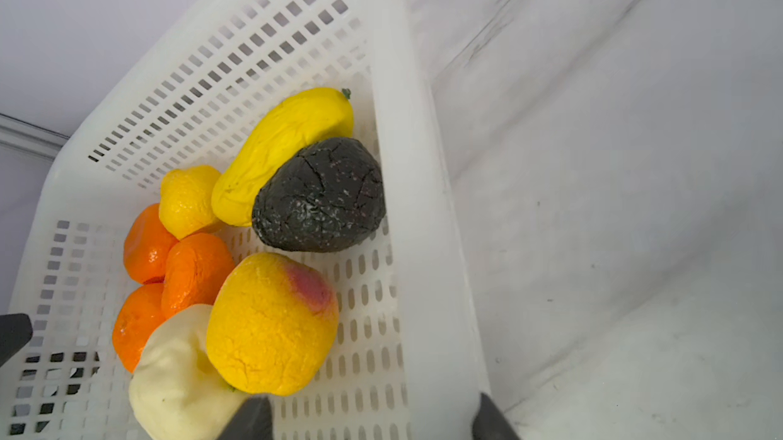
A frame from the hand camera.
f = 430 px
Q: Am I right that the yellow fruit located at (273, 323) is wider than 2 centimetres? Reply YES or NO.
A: YES.
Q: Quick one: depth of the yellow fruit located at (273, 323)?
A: About 19.6 centimetres.
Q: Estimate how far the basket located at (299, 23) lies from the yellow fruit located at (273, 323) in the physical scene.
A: About 14.7 centimetres.
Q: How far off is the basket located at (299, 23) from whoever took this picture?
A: About 23.4 centimetres.
